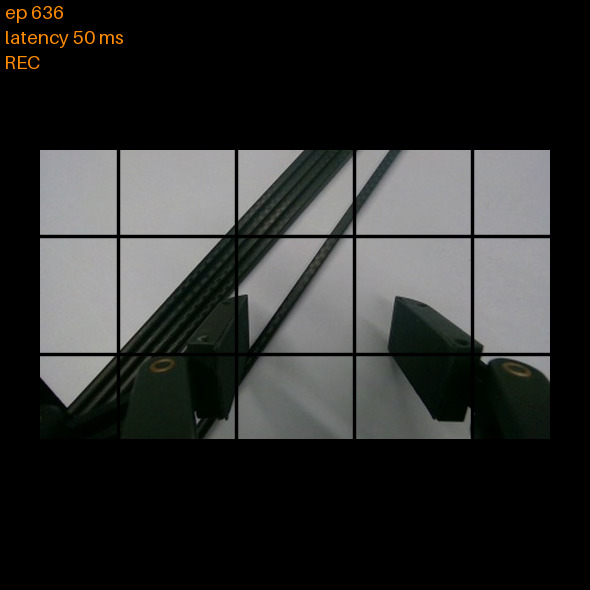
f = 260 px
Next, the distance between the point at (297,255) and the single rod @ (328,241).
0.018m
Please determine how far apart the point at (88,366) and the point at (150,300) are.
0.035m
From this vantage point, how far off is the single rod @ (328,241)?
0.131m
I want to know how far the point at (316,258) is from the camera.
0.127m
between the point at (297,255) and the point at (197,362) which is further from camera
The point at (297,255)
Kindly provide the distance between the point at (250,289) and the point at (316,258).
0.035m
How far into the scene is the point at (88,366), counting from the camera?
0.108m
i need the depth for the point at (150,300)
0.119m
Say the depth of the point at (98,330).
0.114m
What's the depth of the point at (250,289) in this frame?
0.121m
